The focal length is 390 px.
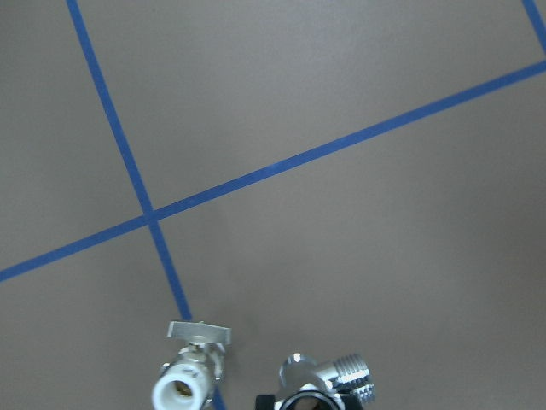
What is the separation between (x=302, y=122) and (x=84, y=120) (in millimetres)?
211

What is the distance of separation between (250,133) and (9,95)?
243 mm

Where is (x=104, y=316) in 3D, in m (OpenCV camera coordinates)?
(-0.159, 0.106, 0.370)

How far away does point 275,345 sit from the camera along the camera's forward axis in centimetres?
35.8

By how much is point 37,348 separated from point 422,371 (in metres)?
0.358

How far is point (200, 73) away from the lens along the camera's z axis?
1.226ft

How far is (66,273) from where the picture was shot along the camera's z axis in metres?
0.375

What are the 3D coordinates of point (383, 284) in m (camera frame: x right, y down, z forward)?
(0.099, 0.072, 0.353)

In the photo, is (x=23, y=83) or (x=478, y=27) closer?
(x=478, y=27)

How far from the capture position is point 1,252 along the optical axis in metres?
0.380

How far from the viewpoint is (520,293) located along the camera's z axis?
344mm

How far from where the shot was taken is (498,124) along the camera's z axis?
0.352 metres

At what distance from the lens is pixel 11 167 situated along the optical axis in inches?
15.10

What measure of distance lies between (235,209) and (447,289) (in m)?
0.203

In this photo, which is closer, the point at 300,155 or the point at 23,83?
the point at 300,155

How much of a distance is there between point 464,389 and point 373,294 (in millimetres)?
113

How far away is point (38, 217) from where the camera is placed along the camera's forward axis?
0.379 m

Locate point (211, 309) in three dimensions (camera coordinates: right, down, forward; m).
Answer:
(-0.057, 0.098, 0.364)

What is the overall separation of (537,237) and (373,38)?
0.754ft

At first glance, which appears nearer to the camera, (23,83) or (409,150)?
(409,150)

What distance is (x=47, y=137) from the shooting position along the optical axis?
1.254ft
